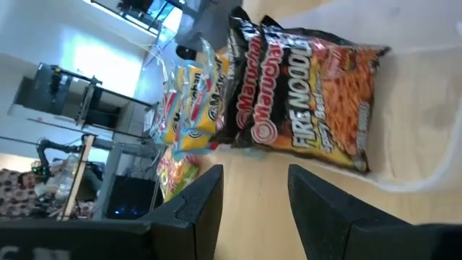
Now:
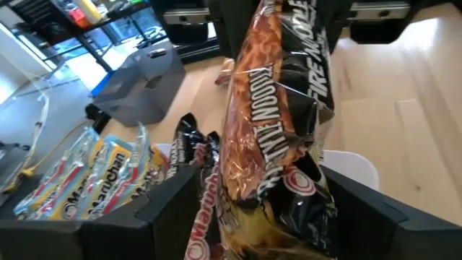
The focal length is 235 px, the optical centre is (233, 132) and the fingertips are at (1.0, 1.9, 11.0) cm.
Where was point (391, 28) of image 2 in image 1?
out of view
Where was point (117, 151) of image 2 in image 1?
[194, 71]
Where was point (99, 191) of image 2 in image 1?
[189, 106]
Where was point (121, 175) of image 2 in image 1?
[199, 88]
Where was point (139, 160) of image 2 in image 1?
[209, 71]
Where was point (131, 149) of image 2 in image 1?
[202, 66]
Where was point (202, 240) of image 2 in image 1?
[268, 121]
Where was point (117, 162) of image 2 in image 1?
[196, 80]
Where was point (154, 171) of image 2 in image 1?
[223, 77]
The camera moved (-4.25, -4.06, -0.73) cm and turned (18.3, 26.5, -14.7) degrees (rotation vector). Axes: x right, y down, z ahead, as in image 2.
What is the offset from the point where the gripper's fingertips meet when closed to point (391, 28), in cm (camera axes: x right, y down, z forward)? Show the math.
Match in image 1: out of view, so can't triangulate
Depth ≈ 17.2 cm
Right of the camera ≈ 11.8 cm
Down from the camera ≈ -7.7 cm
Offset = (right, down, depth) - fingertips = (11.8, -7.7, 17.2) - (1.0, 1.9, 11.0) = (10.8, -9.6, 6.2) cm
Between the fingers? no
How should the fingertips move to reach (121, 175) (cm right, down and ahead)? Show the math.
Match in image 1: (199, 88)
Lens distortion: small
Corrected for the turn = (199, 88) rotated by (-18.3, -26.5, 14.7) degrees = (78, 139)
Shift in x = 78 - 121 = -43 px
Pixels from centre = 78 - 233 = -155 px
Depth = (focal length × move right - pixels from centre × move ahead) / shift = (235 × (-4.25) - (-155) × (-0.73)) / (-43) = (-998.75 - 113.15) / (-43) = -1111.9 / (-43) = 25.9 cm
Right of the camera = (x - centre x) × depth / focal length = (121 - 233) × 25.9 / 235 = -12.3 cm
Down from the camera = (y - centre y) × depth / focal length = (175 - 132) × 25.9 / 235 = 4.7 cm
Offset = (right, down, depth) - fingertips = (-12.3, 4.7, 25.9) - (1.0, 1.9, 11.0) = (-13.3, 2.8, 14.9) cm
Between the fingers? no
